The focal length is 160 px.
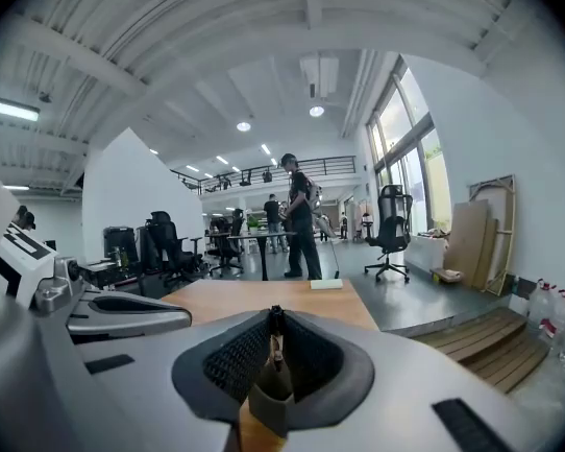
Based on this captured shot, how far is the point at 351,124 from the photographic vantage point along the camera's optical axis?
5021 millimetres

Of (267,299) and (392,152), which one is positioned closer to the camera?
(267,299)

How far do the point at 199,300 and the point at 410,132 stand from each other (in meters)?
4.333

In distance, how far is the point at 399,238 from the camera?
1661mm

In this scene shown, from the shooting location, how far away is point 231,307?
61.7 cm

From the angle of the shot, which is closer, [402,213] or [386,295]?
[386,295]

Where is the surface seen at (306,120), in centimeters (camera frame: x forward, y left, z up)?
(543.0, -94.9, 405.4)

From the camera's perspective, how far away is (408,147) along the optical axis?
282.5cm

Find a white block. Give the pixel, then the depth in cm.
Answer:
(325, 283), 76.0 cm

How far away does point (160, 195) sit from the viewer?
11.372 feet

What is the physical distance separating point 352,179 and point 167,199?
240.39 inches

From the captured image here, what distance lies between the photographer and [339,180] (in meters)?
5.559

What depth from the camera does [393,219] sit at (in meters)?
1.689

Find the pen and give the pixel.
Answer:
[274, 353]

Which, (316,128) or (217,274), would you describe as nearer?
(217,274)

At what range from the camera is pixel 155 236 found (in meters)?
1.697

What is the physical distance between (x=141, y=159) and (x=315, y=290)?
177.11 inches

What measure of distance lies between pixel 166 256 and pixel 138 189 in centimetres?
232.2

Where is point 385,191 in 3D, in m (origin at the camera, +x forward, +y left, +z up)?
(1.692, -1.233, 0.425)
